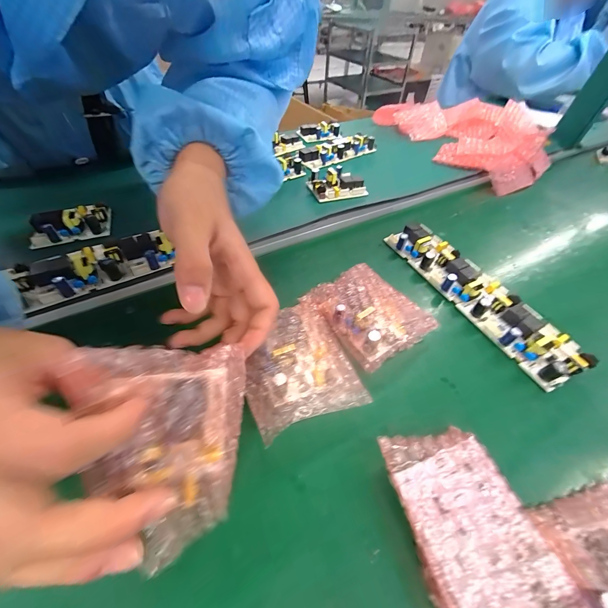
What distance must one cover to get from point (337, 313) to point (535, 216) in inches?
15.79

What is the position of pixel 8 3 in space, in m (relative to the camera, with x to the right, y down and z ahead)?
(-0.166, -0.169, 0.158)

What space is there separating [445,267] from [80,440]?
0.368 metres

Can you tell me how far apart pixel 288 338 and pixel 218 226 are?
106mm

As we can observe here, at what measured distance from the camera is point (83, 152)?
0.443 metres

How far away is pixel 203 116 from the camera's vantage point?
206 millimetres

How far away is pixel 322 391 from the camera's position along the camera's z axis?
209mm

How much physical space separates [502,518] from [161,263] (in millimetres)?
355

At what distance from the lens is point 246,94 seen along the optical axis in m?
0.289

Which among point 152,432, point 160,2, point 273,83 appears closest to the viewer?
point 152,432

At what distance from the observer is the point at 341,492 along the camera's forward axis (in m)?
0.198

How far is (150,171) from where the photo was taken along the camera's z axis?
23.8 centimetres

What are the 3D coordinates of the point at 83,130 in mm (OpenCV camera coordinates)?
(-322, -254, 410)

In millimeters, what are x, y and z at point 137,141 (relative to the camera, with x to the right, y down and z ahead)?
(-126, -122, 212)

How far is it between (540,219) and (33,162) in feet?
2.553

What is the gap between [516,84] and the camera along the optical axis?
2.563 ft

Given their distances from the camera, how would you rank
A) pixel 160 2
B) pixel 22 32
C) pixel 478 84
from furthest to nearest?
pixel 478 84
pixel 160 2
pixel 22 32

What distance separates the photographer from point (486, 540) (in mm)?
165

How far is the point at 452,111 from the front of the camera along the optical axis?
67.6 cm

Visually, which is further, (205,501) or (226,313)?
(226,313)

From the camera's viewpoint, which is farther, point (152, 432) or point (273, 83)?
point (273, 83)

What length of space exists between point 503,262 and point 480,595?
1.170ft

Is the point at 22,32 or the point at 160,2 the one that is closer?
the point at 22,32
